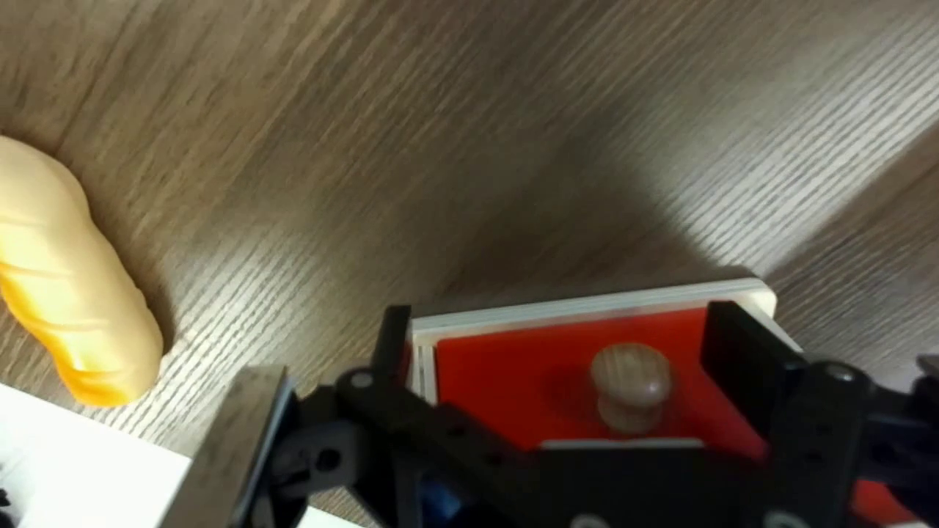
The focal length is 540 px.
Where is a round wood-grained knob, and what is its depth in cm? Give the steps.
Position in the image: (631, 377)
Edge pixels: (594, 389), (671, 389)
Apparent span = 671 - 594 = 77 px
Actual span ≈ 2.2 cm
Distance = focal length · actual span / apparent span = 540 · 2.2 / 77 = 15.4 cm
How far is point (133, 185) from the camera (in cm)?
17.3
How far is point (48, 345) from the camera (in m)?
0.175
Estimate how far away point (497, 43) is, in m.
0.158
